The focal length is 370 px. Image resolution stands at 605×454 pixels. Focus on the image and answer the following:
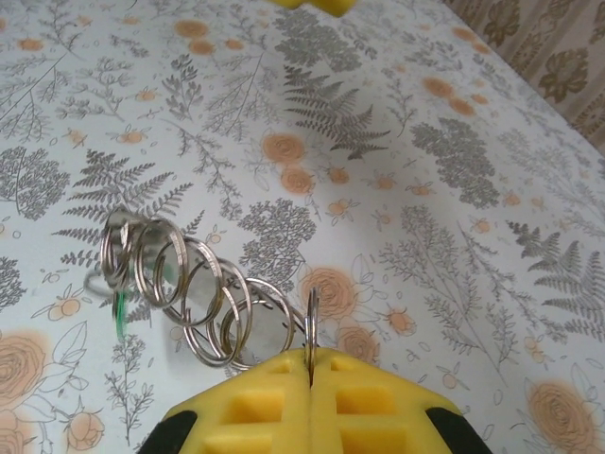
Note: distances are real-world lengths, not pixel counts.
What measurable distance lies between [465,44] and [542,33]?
0.328 feet

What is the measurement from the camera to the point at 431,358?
0.818 feet

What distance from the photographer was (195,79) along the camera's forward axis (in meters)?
0.378

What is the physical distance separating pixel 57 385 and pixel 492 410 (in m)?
0.263

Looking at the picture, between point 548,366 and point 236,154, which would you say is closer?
point 548,366

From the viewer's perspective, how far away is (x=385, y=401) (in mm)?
70

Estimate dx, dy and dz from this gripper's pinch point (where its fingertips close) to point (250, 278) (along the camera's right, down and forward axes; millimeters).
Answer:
(-39, 0, 159)

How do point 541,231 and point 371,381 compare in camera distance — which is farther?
point 541,231

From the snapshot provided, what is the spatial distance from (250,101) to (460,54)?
33.8 centimetres

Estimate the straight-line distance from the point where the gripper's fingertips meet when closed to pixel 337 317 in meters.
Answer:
0.165

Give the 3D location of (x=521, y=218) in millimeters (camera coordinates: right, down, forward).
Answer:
(204, -7, 347)

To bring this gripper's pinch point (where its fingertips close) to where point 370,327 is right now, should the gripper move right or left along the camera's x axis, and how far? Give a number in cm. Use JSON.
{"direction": "right", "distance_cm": 4.4}

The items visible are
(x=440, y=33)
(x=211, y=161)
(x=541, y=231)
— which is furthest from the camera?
(x=440, y=33)

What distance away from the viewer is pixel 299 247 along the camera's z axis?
0.282 metres

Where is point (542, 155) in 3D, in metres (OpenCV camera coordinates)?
(0.269, -0.081, 0.414)

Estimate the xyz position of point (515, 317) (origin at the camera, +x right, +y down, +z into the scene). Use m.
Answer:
(0.162, 0.070, 0.281)

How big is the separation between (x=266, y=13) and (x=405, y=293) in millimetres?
415

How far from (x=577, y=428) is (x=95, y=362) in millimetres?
305

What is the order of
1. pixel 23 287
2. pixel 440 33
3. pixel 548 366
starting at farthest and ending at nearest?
pixel 440 33 > pixel 548 366 > pixel 23 287

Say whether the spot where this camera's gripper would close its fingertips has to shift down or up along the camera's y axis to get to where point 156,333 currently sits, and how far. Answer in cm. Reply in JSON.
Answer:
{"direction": "down", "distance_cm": 3.0}

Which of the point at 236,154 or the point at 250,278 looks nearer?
the point at 250,278

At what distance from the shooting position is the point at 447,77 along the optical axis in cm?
47.8

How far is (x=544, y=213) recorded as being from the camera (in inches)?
14.07

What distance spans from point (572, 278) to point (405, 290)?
160 millimetres

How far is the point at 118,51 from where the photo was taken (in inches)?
15.06

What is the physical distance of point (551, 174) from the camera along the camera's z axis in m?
0.396

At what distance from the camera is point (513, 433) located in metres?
0.230
